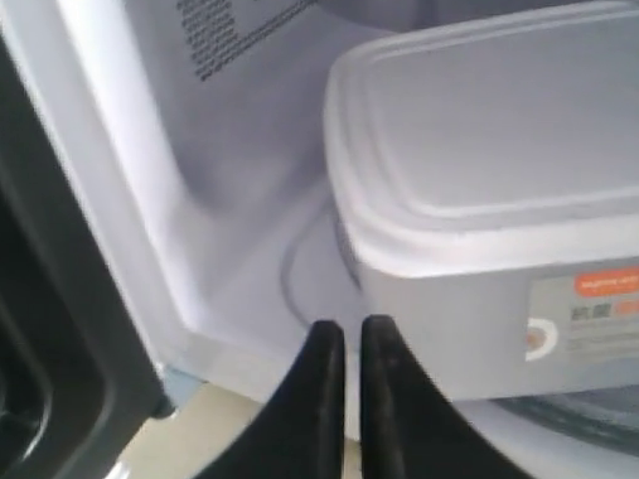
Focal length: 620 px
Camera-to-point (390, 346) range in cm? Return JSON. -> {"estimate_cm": 10}
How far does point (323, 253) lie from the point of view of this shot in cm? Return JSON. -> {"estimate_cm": 26}
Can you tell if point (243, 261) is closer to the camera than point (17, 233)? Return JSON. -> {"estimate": false}
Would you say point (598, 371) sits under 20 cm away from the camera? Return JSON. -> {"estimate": true}
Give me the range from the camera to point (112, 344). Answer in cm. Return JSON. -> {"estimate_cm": 22}
